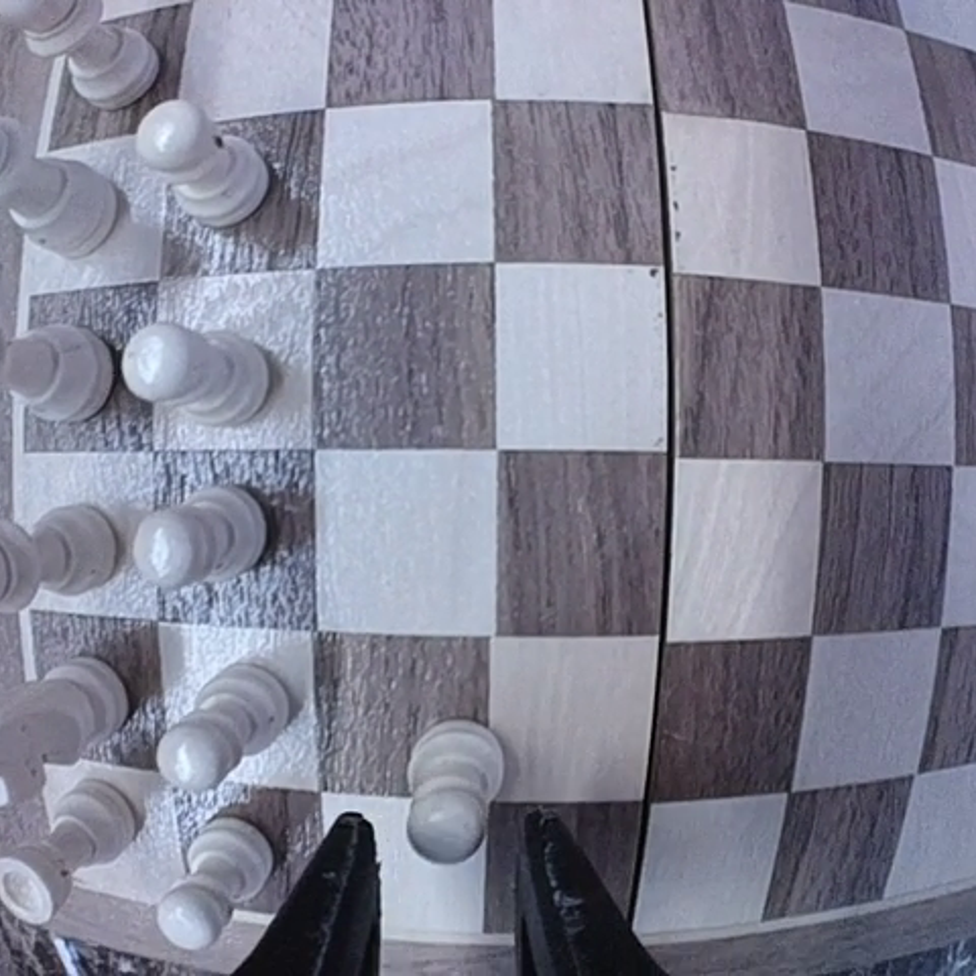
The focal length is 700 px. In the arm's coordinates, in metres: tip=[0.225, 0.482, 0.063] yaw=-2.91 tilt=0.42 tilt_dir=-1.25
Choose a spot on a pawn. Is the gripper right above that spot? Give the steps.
Pawn: pixel (216, 173)
Going straight down, the gripper lands at: (447, 843)
Error right in the image ≈ -0.038 m
Error up in the image ≈ 0.102 m
Image right, in the arm's axes = (cos(yaw), sin(yaw)) = (cos(-2.91), sin(-2.91)) = (-0.973, -0.230)
Image up, in the arm's axes = (-sin(yaw), cos(yaw)) = (0.230, -0.973)
Move = error right × image right + error up × image up = -0.038 × (-0.973, -0.230) + 0.102 × (0.230, -0.973) = (0.060, -0.091) m
Target = tip + move = (0.225, 0.482) + (0.060, -0.091) = (0.285, 0.391) m
Length of the move = √(0.060² + (-0.091)²) = 0.109 m
Lined up (within 0.02 m)? 0.109 ≥ 0.02, so no
